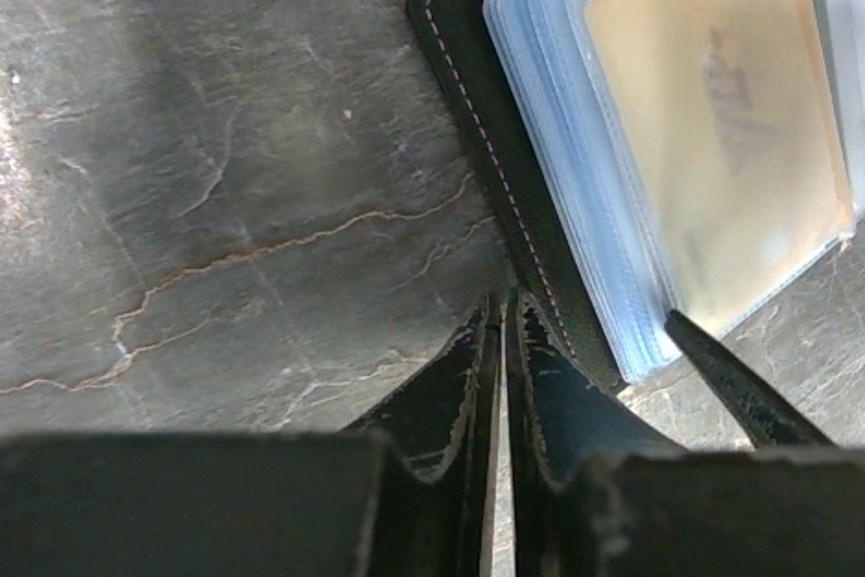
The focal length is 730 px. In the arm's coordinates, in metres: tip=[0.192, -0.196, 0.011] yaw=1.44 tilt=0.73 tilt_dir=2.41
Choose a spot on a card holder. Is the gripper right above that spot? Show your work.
Card holder: pixel (550, 207)
Where the gripper would land: (492, 307)
Error right in the image ~ 0.010 m
Error up in the image ~ 0.023 m
Image right, in the arm's axes = (cos(yaw), sin(yaw)) = (cos(1.44), sin(1.44)) = (0.130, 0.991)
Image up, in the arm's axes = (-sin(yaw), cos(yaw)) = (-0.991, 0.130)
Move = error right * image right + error up * image up = 0.010 * (0.130, 0.991) + 0.023 * (-0.991, 0.130) = (-0.021, 0.013) m
New position = tip + move = (0.192, -0.196) + (-0.021, 0.013) = (0.171, -0.183) m
Distance to move = sqrt((-0.021)**2 + 0.013**2) = 0.025 m
Lined up (within 0.02 m)? 0.025 >= 0.02, so no
